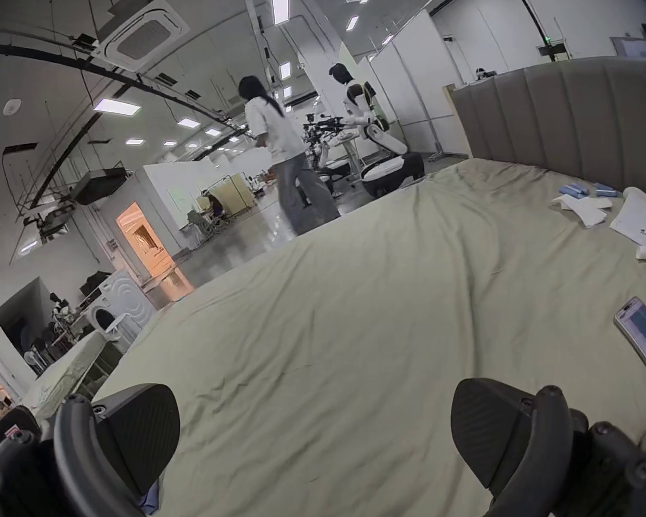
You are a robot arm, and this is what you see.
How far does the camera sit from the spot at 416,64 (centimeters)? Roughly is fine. 234 centimeters.
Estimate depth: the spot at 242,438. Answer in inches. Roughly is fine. 12 inches.
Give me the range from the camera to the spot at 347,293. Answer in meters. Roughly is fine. 0.55 meters.
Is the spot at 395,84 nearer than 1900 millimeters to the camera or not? Nope.
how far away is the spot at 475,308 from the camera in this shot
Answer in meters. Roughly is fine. 0.35 meters.
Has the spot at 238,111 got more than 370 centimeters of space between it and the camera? Yep.
